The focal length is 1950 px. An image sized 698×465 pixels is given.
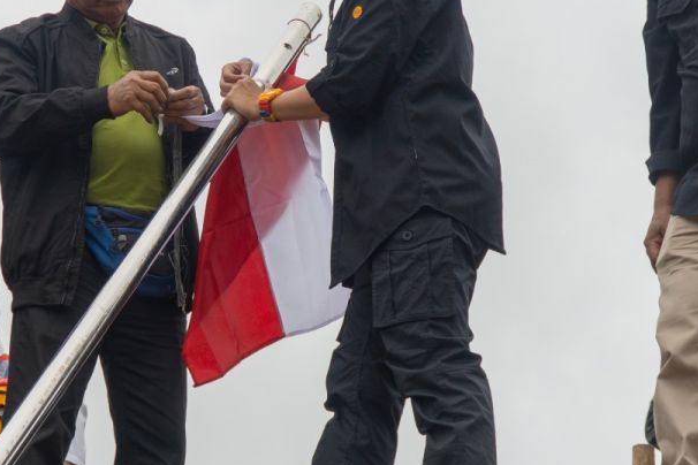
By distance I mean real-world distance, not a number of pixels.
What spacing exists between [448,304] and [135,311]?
1171 mm

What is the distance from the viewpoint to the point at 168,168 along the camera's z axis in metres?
6.59

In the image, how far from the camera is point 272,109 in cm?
626

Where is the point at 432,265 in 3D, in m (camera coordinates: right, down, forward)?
(0.25, 0.10, 5.82)

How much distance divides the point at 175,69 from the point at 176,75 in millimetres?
23

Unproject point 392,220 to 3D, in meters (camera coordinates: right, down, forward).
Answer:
(0.13, -0.04, 5.91)

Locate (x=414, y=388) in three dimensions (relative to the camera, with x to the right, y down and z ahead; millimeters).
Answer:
(191, 459, 5757)

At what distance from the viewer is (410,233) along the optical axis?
5889 mm

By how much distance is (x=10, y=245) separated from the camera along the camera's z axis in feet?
20.8

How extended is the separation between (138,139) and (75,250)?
1.59 feet

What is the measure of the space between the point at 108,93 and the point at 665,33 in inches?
70.9

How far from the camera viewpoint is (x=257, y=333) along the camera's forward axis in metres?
6.63

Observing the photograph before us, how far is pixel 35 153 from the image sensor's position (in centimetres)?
641

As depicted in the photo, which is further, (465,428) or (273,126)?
(273,126)

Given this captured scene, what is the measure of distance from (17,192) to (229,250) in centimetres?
80

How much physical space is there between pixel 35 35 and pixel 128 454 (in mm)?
1477

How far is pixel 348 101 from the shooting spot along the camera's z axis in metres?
5.96

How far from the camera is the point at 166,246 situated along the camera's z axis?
21.2 feet

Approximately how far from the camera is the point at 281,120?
248 inches
